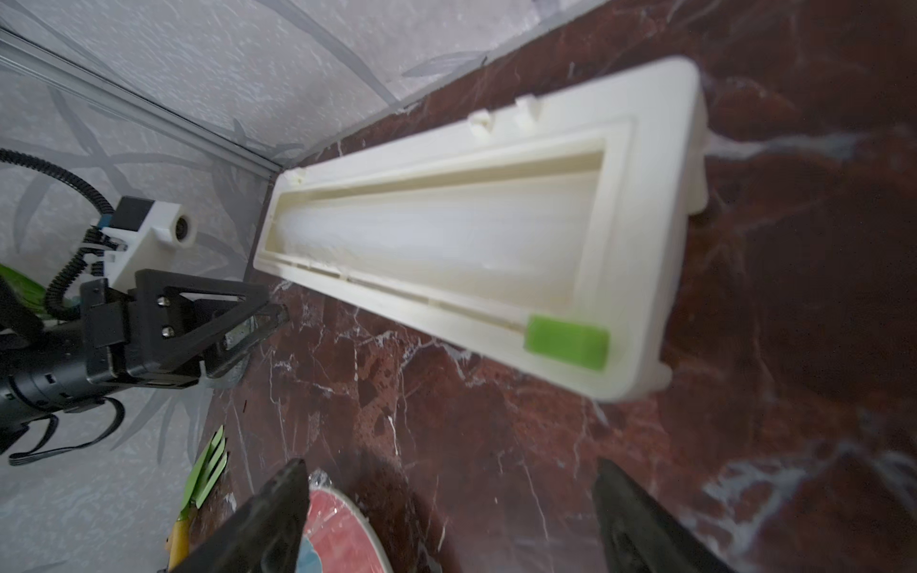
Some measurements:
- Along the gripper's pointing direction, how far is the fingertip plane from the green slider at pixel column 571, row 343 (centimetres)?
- 0.8 cm
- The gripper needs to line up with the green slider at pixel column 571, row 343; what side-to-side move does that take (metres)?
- 0.032 m to the right
